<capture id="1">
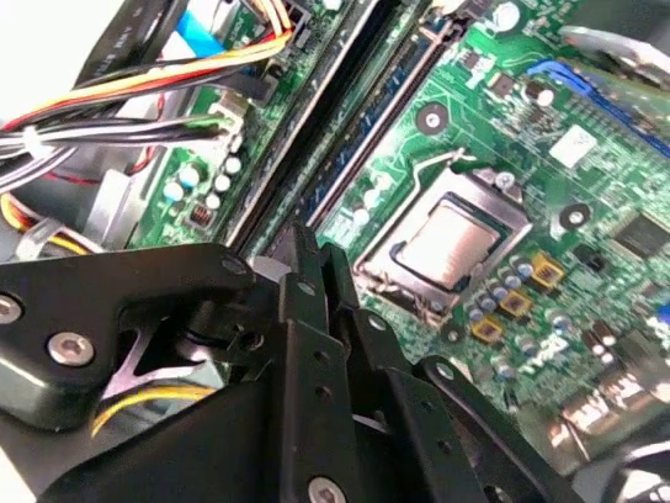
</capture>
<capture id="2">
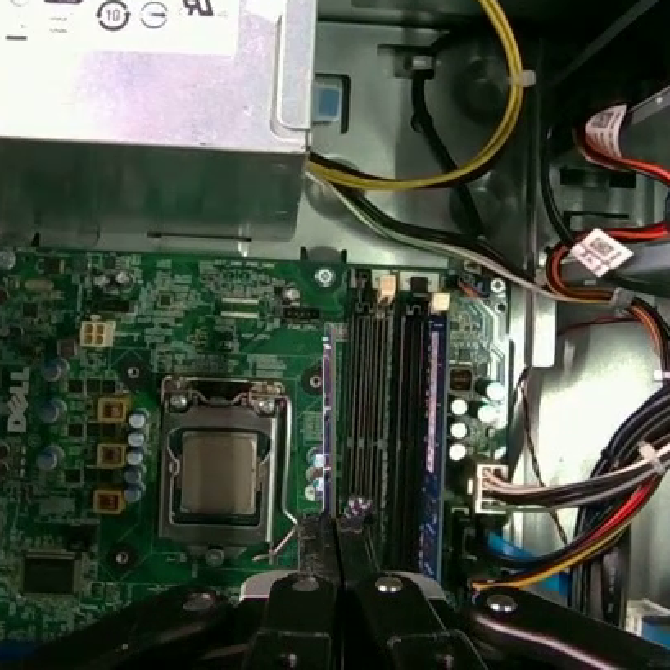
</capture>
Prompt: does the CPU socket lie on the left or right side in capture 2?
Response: Left

